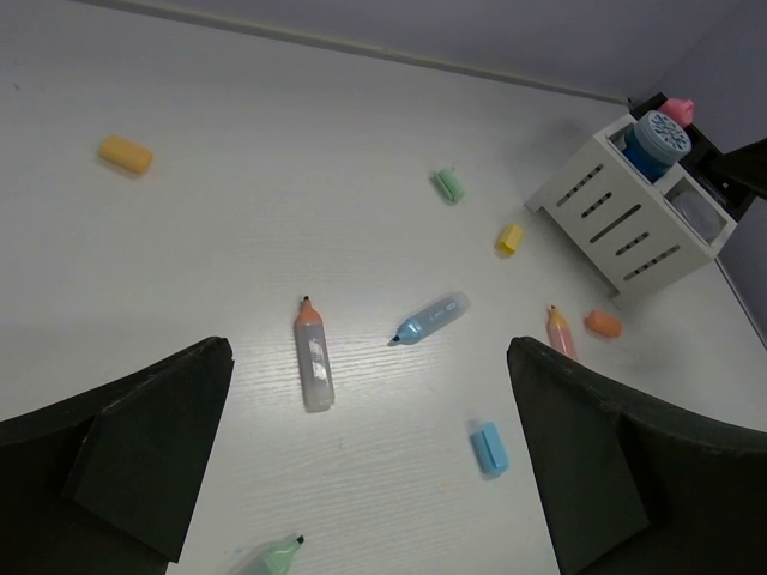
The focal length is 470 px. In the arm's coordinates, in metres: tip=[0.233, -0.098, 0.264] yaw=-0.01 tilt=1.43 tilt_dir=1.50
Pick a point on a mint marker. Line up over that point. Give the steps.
Mint marker: at (273, 557)
Going straight down, the gripper lands at: (260, 473)
Error right in the image ≈ 0.017 m
Error up in the image ≈ -0.057 m
Image right, in the arm's axes = (cos(yaw), sin(yaw)) = (cos(-0.01), sin(-0.01)) = (1.000, -0.010)
Image up, in the arm's axes = (-sin(yaw), cos(yaw)) = (0.010, 1.000)
Move = error right * image right + error up * image up = 0.017 * (1.000, -0.010) + (-0.057) * (0.010, 1.000) = (0.016, -0.057) m
Goal = tip + move = (0.233, -0.098) + (0.016, -0.057) = (0.249, -0.155) m
Length of the move = sqrt(0.016^2 + (-0.057)^2) = 0.059 m
Lined up before the move (within 0.02 m)? 0.059 >= 0.02, so no
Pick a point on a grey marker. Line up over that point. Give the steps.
Grey marker: at (313, 355)
Going straight down, the gripper lands at: (260, 473)
Error right in the image ≈ 0.032 m
Error up in the image ≈ 0.097 m
Image right, in the arm's axes = (cos(yaw), sin(yaw)) = (cos(-0.01), sin(-0.01)) = (1.000, -0.010)
Image up, in the arm's axes = (-sin(yaw), cos(yaw)) = (0.010, 1.000)
Move = error right * image right + error up * image up = 0.032 * (1.000, -0.010) + 0.097 * (0.010, 1.000) = (0.033, 0.097) m
Goal = tip + move = (0.233, -0.098) + (0.033, 0.097) = (0.266, -0.001) m
Length of the move = sqrt(0.033^2 + 0.097^2) = 0.102 m
Lined up before the move (within 0.02 m)? 0.102 >= 0.02, so no
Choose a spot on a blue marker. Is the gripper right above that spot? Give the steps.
Blue marker: at (429, 319)
Going straight down, the gripper lands at: (260, 473)
Error right in the image ≈ 0.145 m
Error up in the image ≈ 0.152 m
Image right, in the arm's axes = (cos(yaw), sin(yaw)) = (cos(-0.01), sin(-0.01)) = (1.000, -0.010)
Image up, in the arm's axes = (-sin(yaw), cos(yaw)) = (0.010, 1.000)
Move = error right * image right + error up * image up = 0.145 * (1.000, -0.010) + 0.152 * (0.010, 1.000) = (0.147, 0.151) m
Goal = tip + move = (0.233, -0.098) + (0.147, 0.151) = (0.380, 0.053) m
Length of the move = sqrt(0.147^2 + 0.151^2) = 0.211 m
Lined up (within 0.02 m)? 0.211 >= 0.02, so no
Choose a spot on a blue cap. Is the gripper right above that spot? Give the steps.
Blue cap: at (488, 447)
Going straight down, the gripper lands at: (260, 473)
Error right in the image ≈ 0.199 m
Error up in the image ≈ 0.031 m
Image right, in the arm's axes = (cos(yaw), sin(yaw)) = (cos(-0.01), sin(-0.01)) = (1.000, -0.010)
Image up, in the arm's axes = (-sin(yaw), cos(yaw)) = (0.010, 1.000)
Move = error right * image right + error up * image up = 0.199 * (1.000, -0.010) + 0.031 * (0.010, 1.000) = (0.199, 0.029) m
Goal = tip + move = (0.233, -0.098) + (0.199, 0.029) = (0.432, -0.069) m
Length of the move = sqrt(0.199^2 + 0.029^2) = 0.201 m
Lined up (within 0.02 m)? 0.201 >= 0.02, so no
